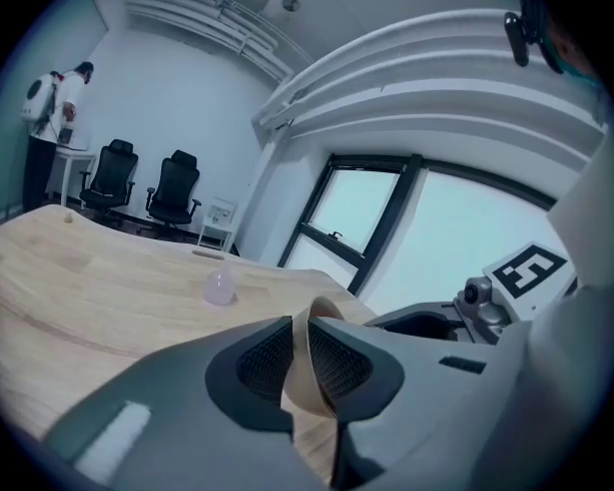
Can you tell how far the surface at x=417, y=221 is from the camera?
3.0 ft.
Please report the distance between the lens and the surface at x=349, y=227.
4.3 ft.
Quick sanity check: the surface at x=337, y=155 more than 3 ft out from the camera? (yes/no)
Yes.
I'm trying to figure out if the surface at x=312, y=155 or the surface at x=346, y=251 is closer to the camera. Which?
The surface at x=346, y=251.
